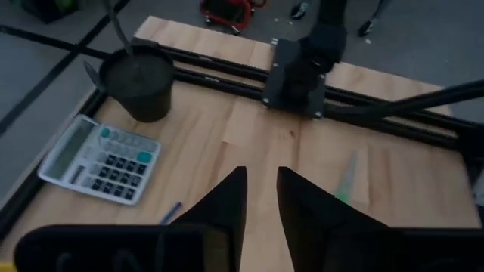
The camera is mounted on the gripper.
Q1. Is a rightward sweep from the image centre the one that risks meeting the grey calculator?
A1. no

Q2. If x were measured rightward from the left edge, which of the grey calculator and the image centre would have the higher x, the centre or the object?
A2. the centre

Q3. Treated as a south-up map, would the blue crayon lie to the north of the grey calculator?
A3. yes

